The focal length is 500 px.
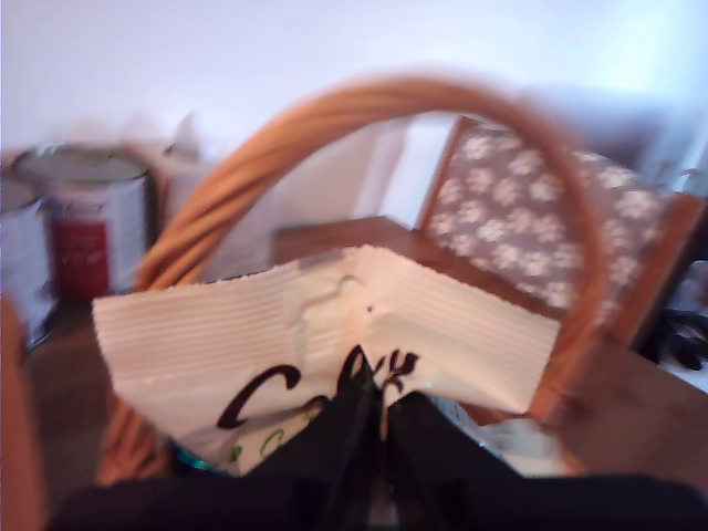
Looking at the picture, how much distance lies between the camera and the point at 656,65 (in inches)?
46.84

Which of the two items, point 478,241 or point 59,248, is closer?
point 59,248

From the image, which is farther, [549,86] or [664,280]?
[549,86]

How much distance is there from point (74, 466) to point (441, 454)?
30.2 cm

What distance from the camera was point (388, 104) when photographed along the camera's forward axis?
0.140 meters

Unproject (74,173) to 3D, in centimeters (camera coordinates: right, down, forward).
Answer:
(-23.8, -8.2, 41.7)

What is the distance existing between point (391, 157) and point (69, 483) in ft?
1.941

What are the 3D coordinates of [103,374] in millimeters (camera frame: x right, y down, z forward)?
(-194, 77, 378)

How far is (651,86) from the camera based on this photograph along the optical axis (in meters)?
1.225

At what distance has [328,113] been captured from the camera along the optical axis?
0.435 ft

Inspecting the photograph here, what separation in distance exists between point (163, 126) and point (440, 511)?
52.9cm

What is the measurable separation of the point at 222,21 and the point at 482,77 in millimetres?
450

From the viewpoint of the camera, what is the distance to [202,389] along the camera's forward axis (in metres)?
0.118

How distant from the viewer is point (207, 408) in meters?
0.118

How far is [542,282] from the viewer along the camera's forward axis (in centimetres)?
62.4

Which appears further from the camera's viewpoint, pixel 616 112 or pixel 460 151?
pixel 616 112

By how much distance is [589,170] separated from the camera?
570 mm

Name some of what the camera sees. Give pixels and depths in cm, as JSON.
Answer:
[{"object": "bag", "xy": [332, 354], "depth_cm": 12.0}]
